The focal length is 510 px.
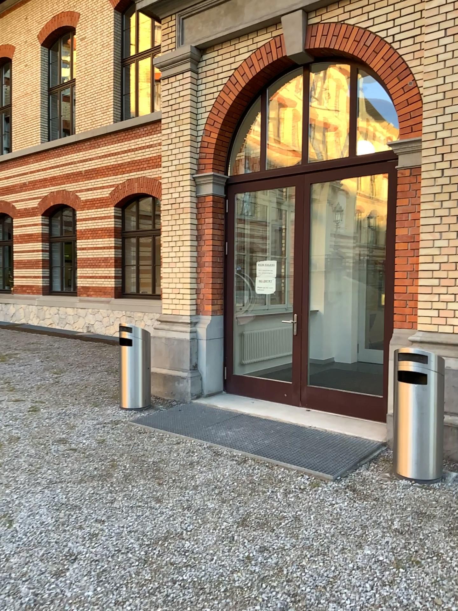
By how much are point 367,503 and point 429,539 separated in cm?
53

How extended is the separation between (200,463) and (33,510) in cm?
137

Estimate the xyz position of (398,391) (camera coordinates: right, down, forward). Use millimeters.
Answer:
(1346, 731, 3996)

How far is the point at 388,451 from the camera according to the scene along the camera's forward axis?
442cm

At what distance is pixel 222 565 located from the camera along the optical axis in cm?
283

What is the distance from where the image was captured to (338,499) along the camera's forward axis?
3607 mm

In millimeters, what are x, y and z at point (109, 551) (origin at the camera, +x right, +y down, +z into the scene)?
(-691, 1475, 2955)

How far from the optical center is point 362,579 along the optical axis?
2691 mm

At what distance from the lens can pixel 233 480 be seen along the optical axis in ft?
12.9

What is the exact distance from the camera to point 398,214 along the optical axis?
16.1 feet

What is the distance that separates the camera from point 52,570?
276cm

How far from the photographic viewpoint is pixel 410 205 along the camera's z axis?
15.8 feet

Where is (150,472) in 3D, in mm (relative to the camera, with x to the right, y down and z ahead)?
(-622, 1390, 4047)

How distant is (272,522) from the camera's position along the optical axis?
10.8ft
